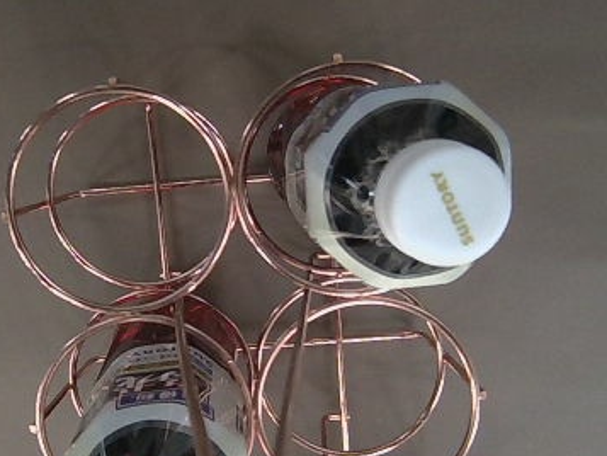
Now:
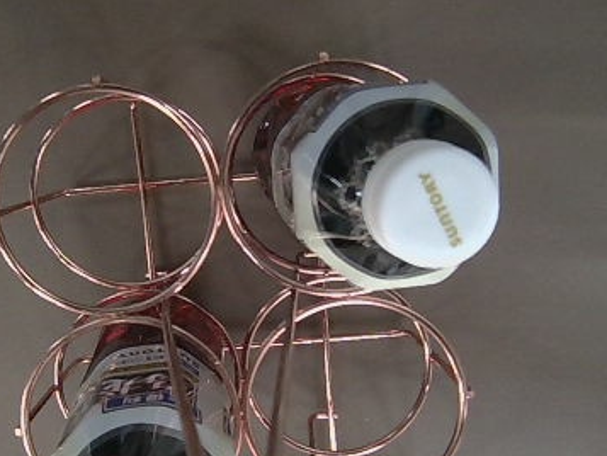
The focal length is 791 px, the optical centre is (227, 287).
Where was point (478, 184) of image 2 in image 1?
[491, 184]
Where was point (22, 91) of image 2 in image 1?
[38, 92]
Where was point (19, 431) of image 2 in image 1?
[34, 428]
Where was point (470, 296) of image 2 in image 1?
[483, 298]
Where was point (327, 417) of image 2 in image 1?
[340, 418]
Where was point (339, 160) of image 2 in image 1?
[352, 160]
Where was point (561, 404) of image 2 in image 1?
[575, 406]
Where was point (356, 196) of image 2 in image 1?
[368, 195]
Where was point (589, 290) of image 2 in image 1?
[602, 292]
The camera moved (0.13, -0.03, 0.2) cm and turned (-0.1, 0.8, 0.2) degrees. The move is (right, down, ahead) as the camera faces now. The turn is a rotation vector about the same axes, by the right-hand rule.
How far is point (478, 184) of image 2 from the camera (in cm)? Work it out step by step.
Same point in image 1: (491, 184)
Lens distortion: small
Corrected for the turn = (491, 184) rotated by (0.1, -0.8, -0.2) degrees = (478, 182)
Disparity in y = 182 - 184 = -2 px, too small to triangulate
Depth by eye ≈ 18.9 cm
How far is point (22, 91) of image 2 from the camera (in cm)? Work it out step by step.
Same point in image 1: (38, 92)
Lens distortion: small
Corrected for the turn = (38, 92) rotated by (0.1, -0.8, -0.2) degrees = (26, 91)
Disparity in x = 26 - 22 = 4 px, too small to triangulate
Depth by eye ≈ 40.2 cm
